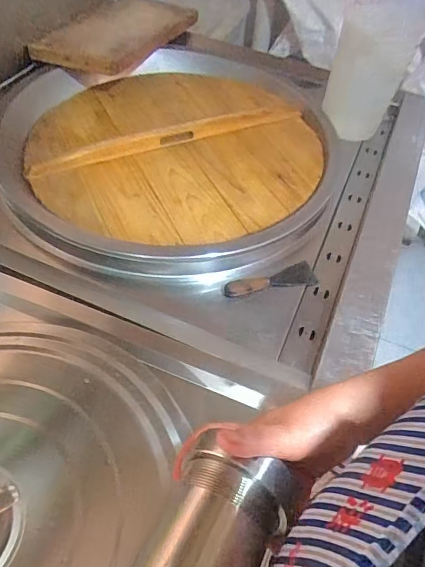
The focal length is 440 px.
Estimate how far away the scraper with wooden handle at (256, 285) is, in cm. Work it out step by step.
Edges: (223, 289), (315, 275)
Actual span ≈ 17.6 cm
Apparent span = √((315 − 223)² + (289 − 275)²) = 93 px
Distance from the camera = focal length × actual span ÷ apparent span = 440 × 17.6 ÷ 93 = 83.3 cm
